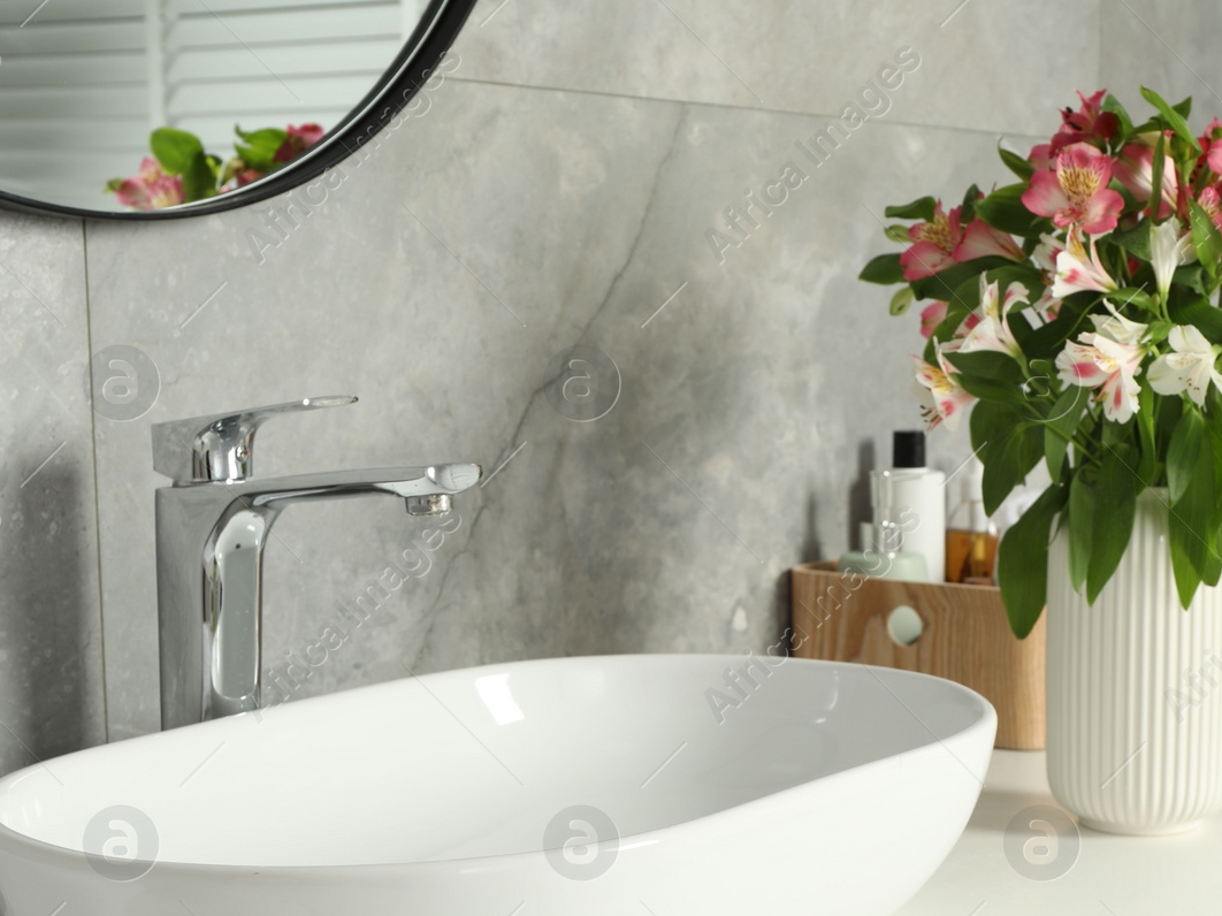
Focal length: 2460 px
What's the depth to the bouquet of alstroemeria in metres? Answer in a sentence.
Its depth is about 1.30 m.
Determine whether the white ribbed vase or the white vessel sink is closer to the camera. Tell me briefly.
The white vessel sink, by the look of it.
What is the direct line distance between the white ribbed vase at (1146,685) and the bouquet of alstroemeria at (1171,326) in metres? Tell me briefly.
Estimated: 0.21 m.
